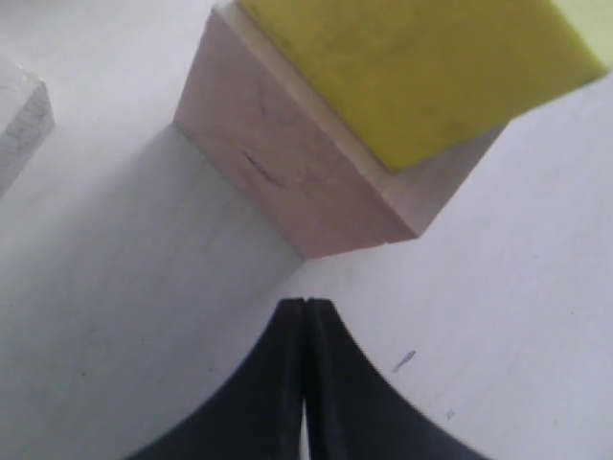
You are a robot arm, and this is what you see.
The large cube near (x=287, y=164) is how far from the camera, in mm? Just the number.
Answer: 146
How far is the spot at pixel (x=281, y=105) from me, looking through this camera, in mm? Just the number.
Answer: 124
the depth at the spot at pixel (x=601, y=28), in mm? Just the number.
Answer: 73
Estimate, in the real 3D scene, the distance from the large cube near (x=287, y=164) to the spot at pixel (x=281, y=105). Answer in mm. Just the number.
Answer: 26
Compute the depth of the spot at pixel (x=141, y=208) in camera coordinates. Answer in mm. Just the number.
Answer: 177
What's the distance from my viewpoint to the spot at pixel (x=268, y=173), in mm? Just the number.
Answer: 161
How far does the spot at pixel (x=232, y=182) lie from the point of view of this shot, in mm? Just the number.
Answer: 191
